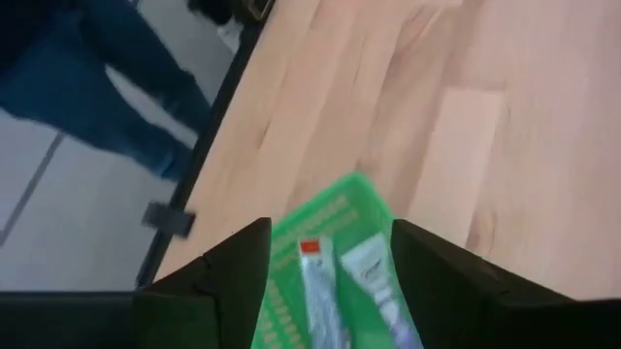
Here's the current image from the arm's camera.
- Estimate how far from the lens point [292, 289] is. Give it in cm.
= 24.0
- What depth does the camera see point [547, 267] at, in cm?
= 19.3
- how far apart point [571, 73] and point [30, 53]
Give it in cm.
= 78.6
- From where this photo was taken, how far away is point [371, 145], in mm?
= 257
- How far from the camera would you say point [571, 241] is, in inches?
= 7.6
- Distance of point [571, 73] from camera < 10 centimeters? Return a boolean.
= false
